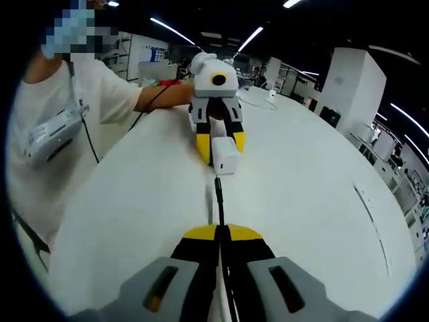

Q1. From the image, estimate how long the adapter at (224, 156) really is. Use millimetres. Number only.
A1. 55

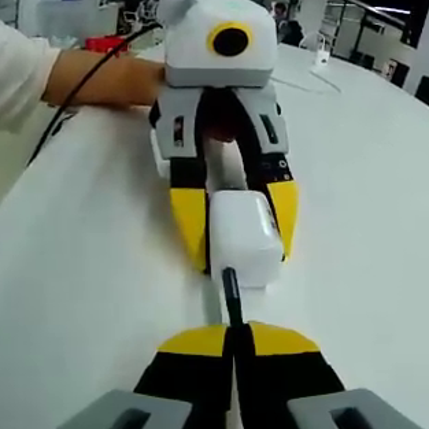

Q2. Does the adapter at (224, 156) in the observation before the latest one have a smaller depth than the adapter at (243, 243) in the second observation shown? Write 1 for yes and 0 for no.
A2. 0

